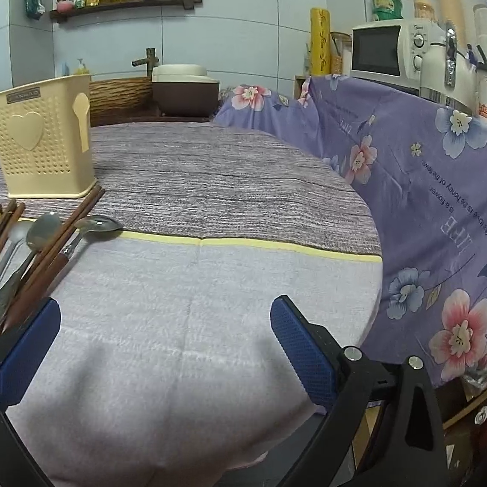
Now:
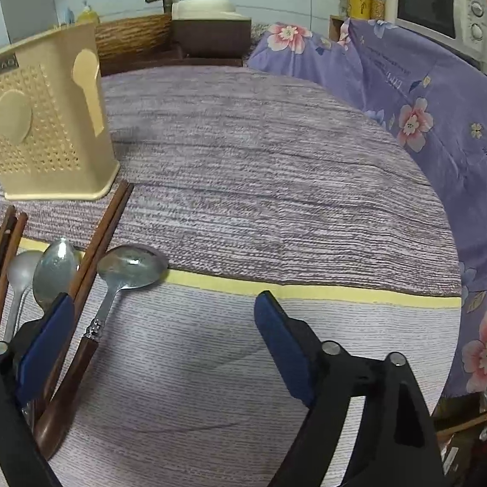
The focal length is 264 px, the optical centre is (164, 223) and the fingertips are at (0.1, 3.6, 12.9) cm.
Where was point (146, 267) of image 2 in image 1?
[108, 225]
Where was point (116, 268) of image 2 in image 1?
[87, 224]
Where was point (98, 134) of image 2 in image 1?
[84, 151]
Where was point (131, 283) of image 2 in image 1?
[95, 230]
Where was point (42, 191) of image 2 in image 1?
[38, 191]
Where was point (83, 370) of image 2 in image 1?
[54, 276]
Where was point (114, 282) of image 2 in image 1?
[84, 229]
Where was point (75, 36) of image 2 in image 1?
[78, 81]
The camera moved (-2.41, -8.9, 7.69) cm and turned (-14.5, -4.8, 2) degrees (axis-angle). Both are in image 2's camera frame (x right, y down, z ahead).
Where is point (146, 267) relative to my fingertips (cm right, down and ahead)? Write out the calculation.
Same point in image 1: (108, 225)
Lens distortion: small
Corrected for the turn = (108, 225) rotated by (14.5, 4.8, -2) degrees = (128, 159)
Disparity in y = 159 − 267 = -108 px
Pixels from centre = 159 − 223 = -64 px
Depth = (focal length × move down − pixels from centre × move ahead) ÷ disparity = (264 × (-8.9) − (-64) × 7.69) ÷ (-108) = (-2349.6 − (-492.16)) ÷ (-108) = -1857.44 ÷ (-108) = 17.2 cm
Right of the camera = (x − centre x) × depth ÷ focal length = (146 − 164) × 17.2 ÷ 264 = -1.2 cm
Down from the camera = (y − centre y) × depth ÷ focal length = (267 − 223) × 17.2 ÷ 264 = 2.9 cm
From the fingertips = (right, down, depth) − fingertips = (-1.2, 2.9, 17.2) − (0.1, 3.6, 12.9) = (-1.3, -0.7, 4.3) cm
Between the fingers? no
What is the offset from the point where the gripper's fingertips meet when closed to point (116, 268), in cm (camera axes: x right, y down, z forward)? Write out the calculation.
Same point in image 1: (87, 224)
Lens distortion: small
Corrected for the turn = (87, 224) rotated by (14.5, 4.8, -2) degrees = (108, 159)
Disparity in y = 159 − 268 = -109 px
Pixels from centre = 159 − 223 = -64 px
Depth = (focal length × move down − pixels from centre × move ahead) ÷ disparity = (264 × (-8.9) − (-64) × 7.69) ÷ (-109) = (-2349.6 − (-492.16)) ÷ (-109) = -1857.44 ÷ (-109) = 17.0 cm
Right of the camera = (x − centre x) × depth ÷ focal length = (116 − 164) × 17.0 ÷ 264 = -3.1 cm
Down from the camera = (y − centre y) × depth ÷ focal length = (268 − 223) × 17.0 ÷ 264 = 2.9 cm
From the fingertips = (right, down, depth) − fingertips = (-3.1, 2.9, 17.0) − (0.1, 3.6, 12.9) = (-3.2, -0.7, 4.1) cm
Between the fingers? no
